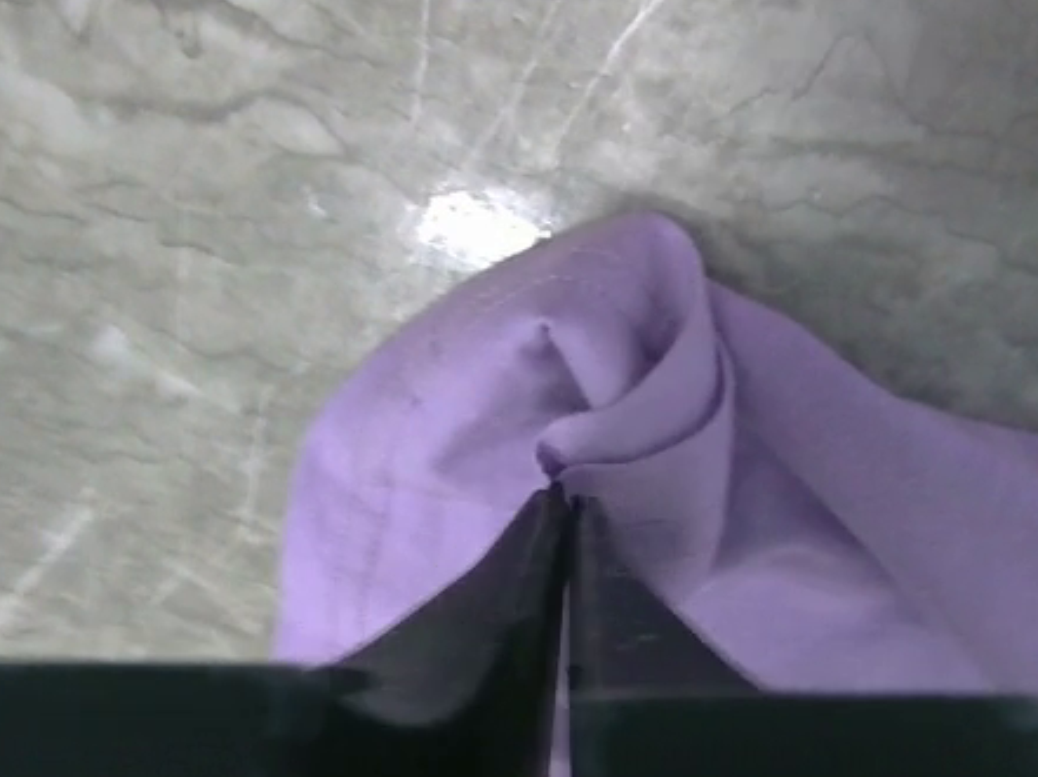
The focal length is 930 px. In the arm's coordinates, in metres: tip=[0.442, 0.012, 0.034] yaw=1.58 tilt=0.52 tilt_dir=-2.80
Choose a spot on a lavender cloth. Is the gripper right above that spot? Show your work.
Lavender cloth: at (860, 540)
Going straight down, the gripper lands at: (594, 457)
Error right in the picture ≈ 0.048 m
Error up in the picture ≈ -0.008 m
Picture right, in the arm's axes = (cos(yaw), sin(yaw)) = (cos(1.58), sin(1.58)) = (-0.009, 1.000)
Picture up, in the arm's axes = (-sin(yaw), cos(yaw)) = (-1.000, -0.009)
Move = error right * picture right + error up * picture up = 0.048 * (-0.009, 1.000) + (-0.008) * (-1.000, -0.009) = (0.008, 0.048) m
Goal = tip + move = (0.442, 0.012) + (0.008, 0.048) = (0.450, 0.060) m
Length of the move = sqrt(0.008^2 + 0.048^2) = 0.049 m
Lined up (within 0.02 m)? 0.049 >= 0.02, so no
